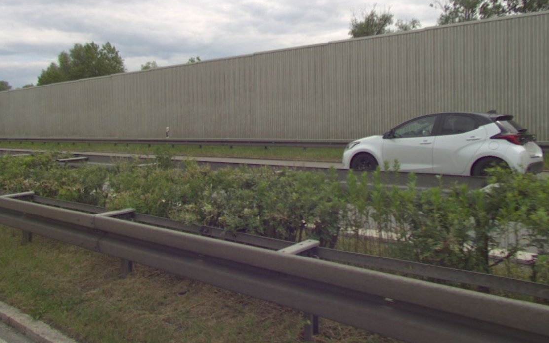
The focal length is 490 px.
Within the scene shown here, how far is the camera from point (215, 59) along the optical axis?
23.7 meters

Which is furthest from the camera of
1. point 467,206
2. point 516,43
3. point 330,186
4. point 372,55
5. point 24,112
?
point 24,112

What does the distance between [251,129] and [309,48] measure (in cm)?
469

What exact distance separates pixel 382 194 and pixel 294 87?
17.8 m

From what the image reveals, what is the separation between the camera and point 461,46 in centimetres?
1636

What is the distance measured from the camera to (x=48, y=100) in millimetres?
35438

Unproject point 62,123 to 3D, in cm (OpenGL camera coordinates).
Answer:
(-1507, 332, -3421)

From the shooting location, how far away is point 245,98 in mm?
22669

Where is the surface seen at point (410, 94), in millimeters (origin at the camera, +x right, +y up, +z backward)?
(4843, 2701, -17635)

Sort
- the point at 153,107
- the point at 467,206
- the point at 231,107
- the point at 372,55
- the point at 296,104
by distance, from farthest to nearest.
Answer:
the point at 153,107, the point at 231,107, the point at 296,104, the point at 372,55, the point at 467,206

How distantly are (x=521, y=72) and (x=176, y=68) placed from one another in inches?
658

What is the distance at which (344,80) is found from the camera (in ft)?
63.2

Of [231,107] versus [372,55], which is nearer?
[372,55]

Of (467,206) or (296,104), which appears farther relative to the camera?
(296,104)

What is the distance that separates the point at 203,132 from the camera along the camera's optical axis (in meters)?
24.8

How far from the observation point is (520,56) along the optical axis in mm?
15330

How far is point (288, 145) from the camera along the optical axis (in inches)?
751

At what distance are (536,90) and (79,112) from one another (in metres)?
27.4

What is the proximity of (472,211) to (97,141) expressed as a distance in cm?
2765

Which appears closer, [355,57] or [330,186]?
[330,186]

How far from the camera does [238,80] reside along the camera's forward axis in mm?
22832

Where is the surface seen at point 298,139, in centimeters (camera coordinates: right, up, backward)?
(89, 120, -1865)

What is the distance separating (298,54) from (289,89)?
4.89ft
